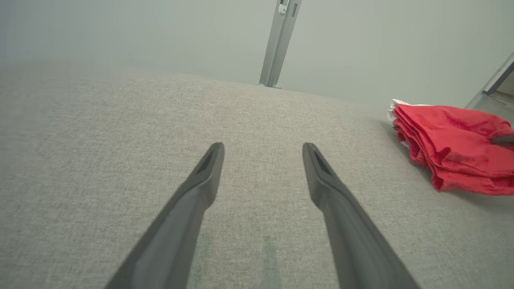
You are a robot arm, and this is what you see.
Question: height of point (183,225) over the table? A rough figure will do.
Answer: 8cm

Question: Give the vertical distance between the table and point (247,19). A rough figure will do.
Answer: 5cm

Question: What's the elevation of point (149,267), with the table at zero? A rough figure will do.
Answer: 9cm

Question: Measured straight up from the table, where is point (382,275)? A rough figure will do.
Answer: 10cm

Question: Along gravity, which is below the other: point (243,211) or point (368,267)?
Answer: Point (243,211)

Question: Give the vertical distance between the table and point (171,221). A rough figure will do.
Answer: 9cm

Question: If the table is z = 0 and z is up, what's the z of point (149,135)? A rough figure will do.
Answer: 0cm

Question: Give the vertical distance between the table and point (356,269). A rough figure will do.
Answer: 9cm

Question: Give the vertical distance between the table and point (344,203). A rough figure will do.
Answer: 10cm

